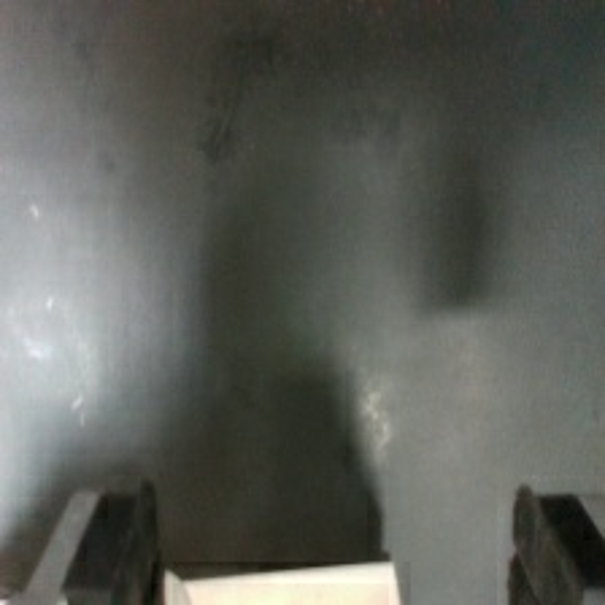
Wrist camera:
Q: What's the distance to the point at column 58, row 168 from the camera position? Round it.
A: 0.09 m
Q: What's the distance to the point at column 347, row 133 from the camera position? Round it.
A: 0.09 m
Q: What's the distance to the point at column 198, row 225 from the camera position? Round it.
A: 0.09 m
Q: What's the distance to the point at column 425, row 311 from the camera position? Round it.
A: 0.10 m
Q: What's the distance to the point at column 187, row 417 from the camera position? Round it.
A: 0.10 m
